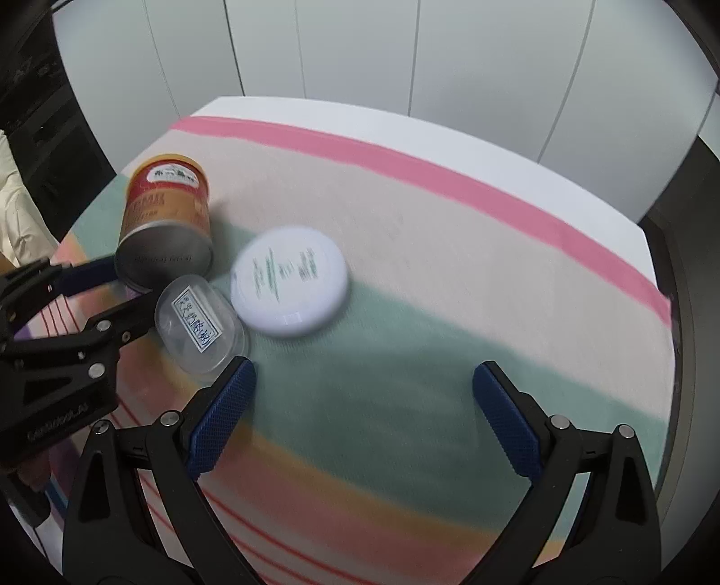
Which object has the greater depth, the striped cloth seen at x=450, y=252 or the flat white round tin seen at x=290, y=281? The striped cloth sits farther back.
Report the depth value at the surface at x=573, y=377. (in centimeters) 10 cm from the camera.
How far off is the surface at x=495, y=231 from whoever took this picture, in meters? I'd say 0.15 m.
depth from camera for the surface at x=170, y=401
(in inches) It's about 4 in away.
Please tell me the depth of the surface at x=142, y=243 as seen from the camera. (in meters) It's roughly 0.09 m from the lens.
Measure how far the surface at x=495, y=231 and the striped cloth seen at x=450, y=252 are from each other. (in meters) roughly 0.04 m
